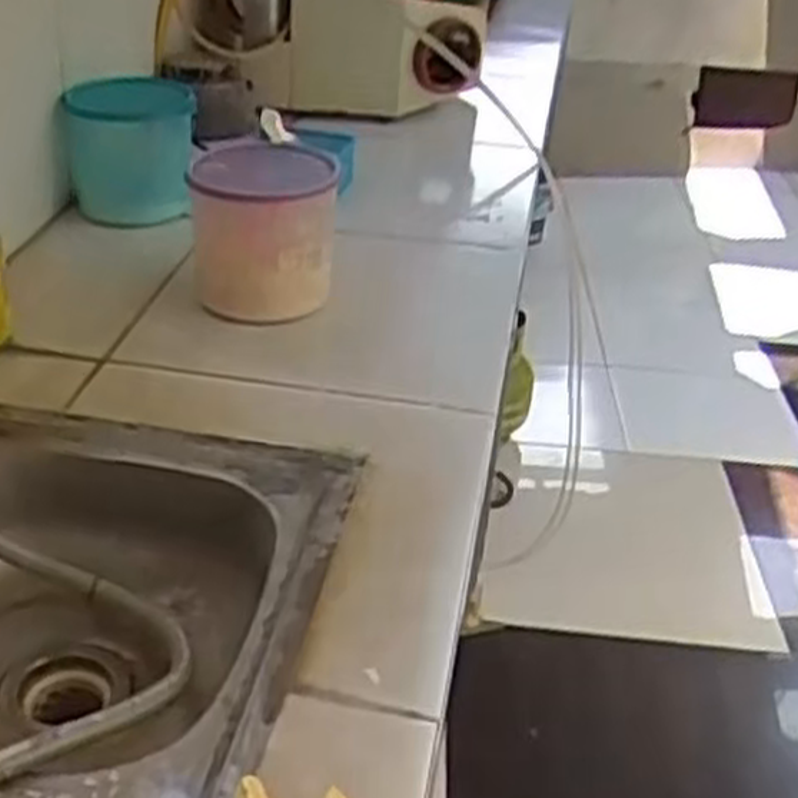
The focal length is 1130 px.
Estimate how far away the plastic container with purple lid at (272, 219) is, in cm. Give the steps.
Opposite edges: (262, 139), (262, 323)
Actual size ≈ 20.5 cm
Apparent size = 323 − 139 = 184 px
Distance = focal length × actual size ÷ apparent size = 1130 × 20.5 ÷ 184 = 125.9 cm
